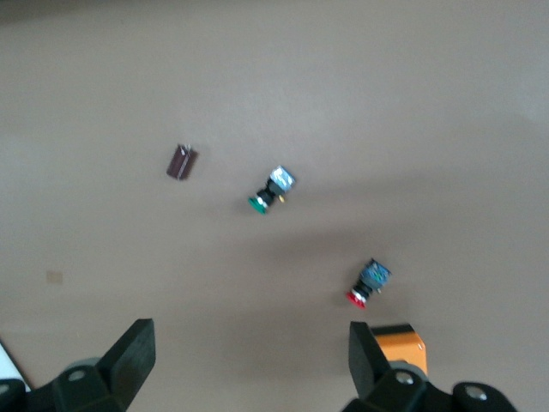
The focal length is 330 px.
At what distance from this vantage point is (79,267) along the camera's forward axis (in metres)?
0.585

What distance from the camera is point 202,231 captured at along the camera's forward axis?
0.563 meters

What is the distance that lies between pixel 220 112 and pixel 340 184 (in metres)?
0.225

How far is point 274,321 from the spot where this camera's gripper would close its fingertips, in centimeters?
44.4

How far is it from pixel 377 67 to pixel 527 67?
0.226 m

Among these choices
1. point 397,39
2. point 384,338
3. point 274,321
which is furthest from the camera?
point 274,321

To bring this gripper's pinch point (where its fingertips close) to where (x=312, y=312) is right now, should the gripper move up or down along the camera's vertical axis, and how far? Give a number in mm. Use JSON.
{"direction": "down", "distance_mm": 124}

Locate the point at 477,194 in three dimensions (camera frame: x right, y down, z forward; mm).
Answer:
(324, -21, 532)

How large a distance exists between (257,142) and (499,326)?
51.9 centimetres

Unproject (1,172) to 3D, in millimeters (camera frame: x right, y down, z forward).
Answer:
(-472, -60, 563)

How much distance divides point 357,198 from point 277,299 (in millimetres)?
220

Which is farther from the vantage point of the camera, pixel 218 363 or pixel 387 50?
pixel 218 363

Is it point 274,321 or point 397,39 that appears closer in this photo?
point 397,39

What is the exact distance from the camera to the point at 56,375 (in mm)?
623

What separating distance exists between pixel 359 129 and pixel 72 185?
488mm

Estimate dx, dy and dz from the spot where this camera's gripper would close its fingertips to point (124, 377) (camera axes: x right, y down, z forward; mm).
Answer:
(-45, 3, -43)

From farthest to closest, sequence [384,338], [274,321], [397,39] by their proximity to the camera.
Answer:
1. [274,321]
2. [384,338]
3. [397,39]

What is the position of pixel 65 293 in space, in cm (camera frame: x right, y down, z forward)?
(-38.1, 15.5, 59.4)

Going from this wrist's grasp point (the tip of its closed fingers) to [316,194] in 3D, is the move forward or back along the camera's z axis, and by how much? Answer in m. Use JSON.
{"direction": "forward", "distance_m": 0.380}

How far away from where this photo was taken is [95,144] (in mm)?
547

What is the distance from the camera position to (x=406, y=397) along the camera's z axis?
95 millimetres

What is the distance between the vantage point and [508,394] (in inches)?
23.11

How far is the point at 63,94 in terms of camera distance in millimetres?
536

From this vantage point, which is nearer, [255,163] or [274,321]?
[255,163]

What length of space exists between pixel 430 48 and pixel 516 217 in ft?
0.999

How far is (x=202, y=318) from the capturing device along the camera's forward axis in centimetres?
59.1

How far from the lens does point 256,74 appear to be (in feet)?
1.696
